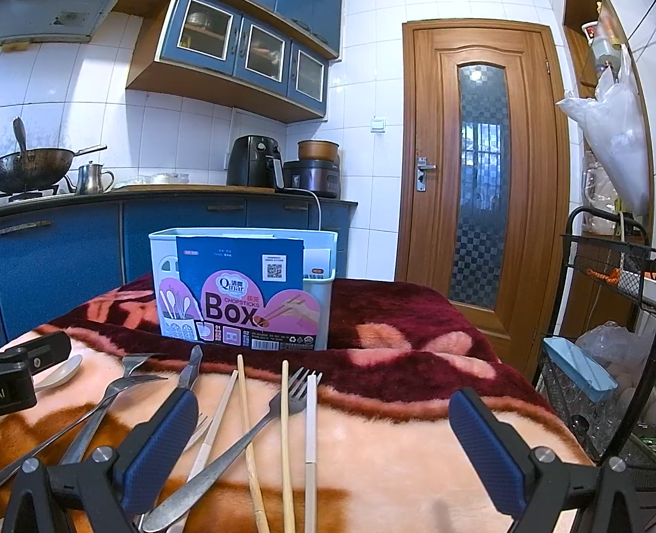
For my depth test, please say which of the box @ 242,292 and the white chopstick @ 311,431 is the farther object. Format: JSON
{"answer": "box"}
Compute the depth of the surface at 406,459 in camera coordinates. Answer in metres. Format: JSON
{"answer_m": 0.144}
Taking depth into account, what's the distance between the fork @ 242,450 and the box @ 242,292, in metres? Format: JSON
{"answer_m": 0.147}
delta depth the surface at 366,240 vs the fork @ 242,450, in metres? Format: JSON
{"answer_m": 1.544}
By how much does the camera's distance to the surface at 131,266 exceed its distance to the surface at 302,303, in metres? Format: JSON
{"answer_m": 0.445}
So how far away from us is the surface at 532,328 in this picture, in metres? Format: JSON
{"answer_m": 1.228}
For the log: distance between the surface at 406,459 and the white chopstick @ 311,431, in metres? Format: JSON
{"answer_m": 0.059}
